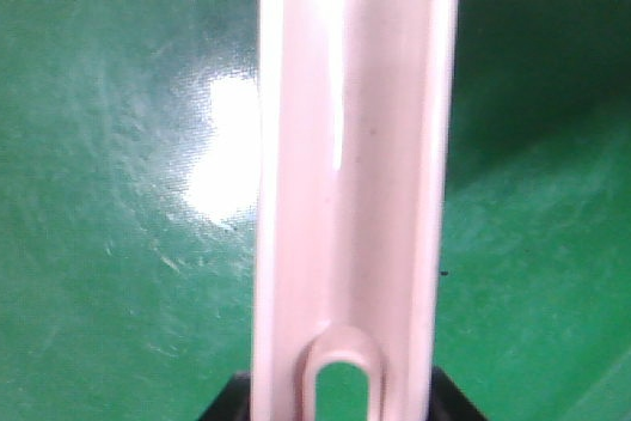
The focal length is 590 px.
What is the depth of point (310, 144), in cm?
11.4
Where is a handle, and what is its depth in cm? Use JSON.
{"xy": [351, 217], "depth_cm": 11.9}
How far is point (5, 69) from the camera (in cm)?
18.9
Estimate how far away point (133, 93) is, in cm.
18.8
